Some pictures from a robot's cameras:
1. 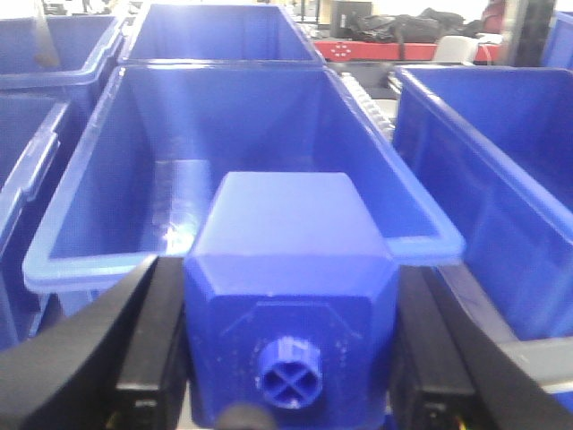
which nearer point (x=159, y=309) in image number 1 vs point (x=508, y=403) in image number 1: point (x=508, y=403) in image number 1
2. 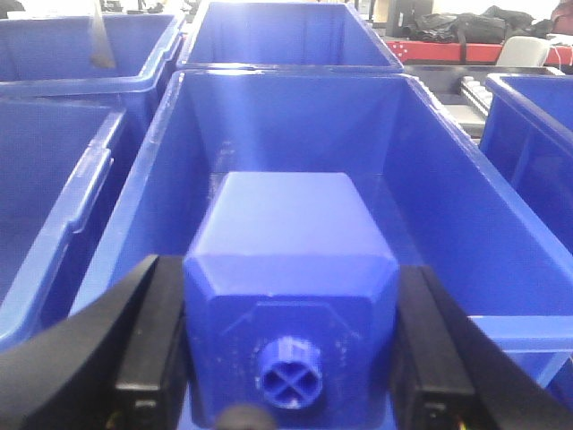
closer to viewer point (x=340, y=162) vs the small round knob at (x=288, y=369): the small round knob at (x=288, y=369)
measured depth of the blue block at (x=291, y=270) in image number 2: 8 cm
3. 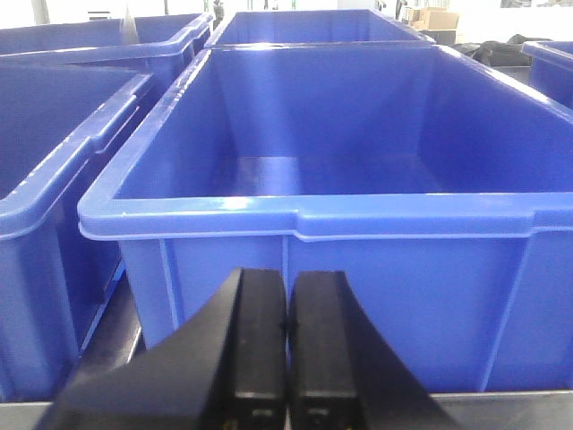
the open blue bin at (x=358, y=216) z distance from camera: 24 cm
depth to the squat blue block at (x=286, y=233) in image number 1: 9 cm
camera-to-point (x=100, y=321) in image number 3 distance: 35 cm
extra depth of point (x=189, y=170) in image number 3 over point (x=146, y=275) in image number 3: 17 cm
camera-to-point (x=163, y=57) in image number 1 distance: 110 cm
